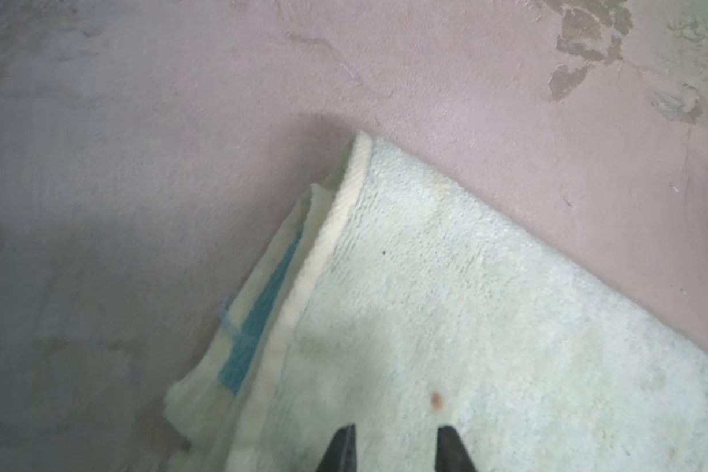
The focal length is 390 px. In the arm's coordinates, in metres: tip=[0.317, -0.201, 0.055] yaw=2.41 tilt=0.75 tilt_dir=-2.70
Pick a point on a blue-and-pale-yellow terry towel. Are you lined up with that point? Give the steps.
Blue-and-pale-yellow terry towel: pixel (406, 320)
Where the gripper would land if lowered straight down: (361, 380)
Offset right in the image ≈ 0.015 m
Offset up in the image ≈ 0.016 m
Image right, in the arm's axes = (cos(yaw), sin(yaw)) = (cos(2.41), sin(2.41)) = (-0.744, 0.668)
Image up, in the arm's axes = (-sin(yaw), cos(yaw)) = (-0.668, -0.744)
Move = offset right * image right + offset up * image up = 0.015 * (-0.744, 0.668) + 0.016 * (-0.668, -0.744) = (-0.022, -0.002) m
New position = tip + move = (0.317, -0.201) + (-0.022, -0.002) = (0.295, -0.203) m
Length of the move = sqrt((-0.022)^2 + (-0.002)^2) = 0.022 m
Lined up (within 0.02 m)? 0.022 >= 0.02, so no
